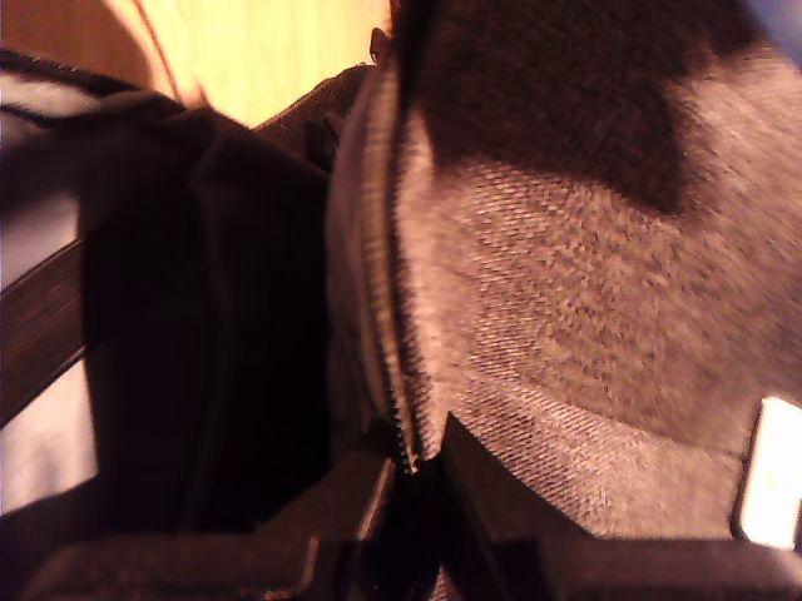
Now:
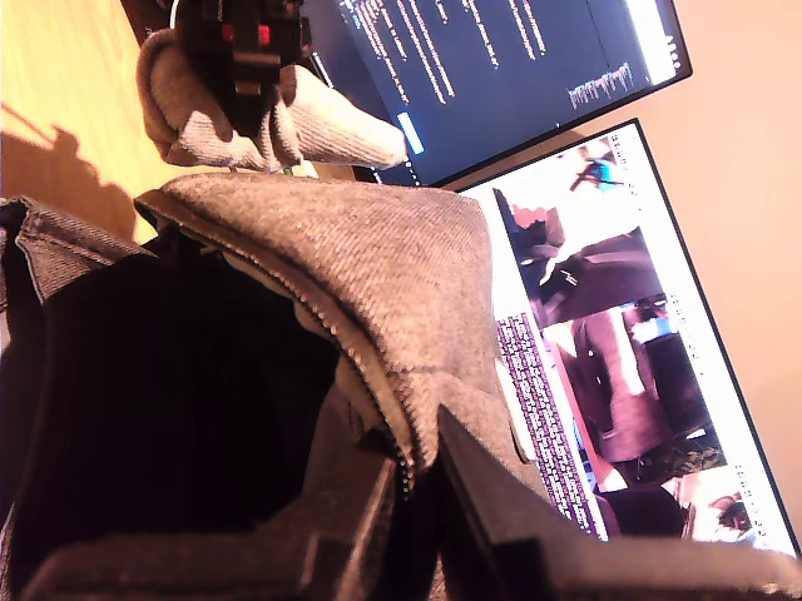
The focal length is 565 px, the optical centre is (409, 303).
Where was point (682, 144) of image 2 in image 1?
out of view
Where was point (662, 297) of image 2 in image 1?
out of view
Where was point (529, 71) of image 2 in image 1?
out of view
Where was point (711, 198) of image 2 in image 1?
out of view
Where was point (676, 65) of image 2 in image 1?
out of view
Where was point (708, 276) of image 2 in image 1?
out of view
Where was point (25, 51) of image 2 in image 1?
out of view
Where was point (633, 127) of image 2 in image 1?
out of view
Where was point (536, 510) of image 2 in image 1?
on the gripper
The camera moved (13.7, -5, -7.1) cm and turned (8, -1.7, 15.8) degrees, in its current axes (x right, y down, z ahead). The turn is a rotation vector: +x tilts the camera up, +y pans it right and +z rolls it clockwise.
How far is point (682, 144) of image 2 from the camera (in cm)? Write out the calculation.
In image 1: out of view, so can't triangulate
Depth by eye ≈ 63.8 cm
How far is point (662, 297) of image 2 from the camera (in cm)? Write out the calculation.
In image 1: out of view, so can't triangulate
Depth by eye ≈ 57.5 cm
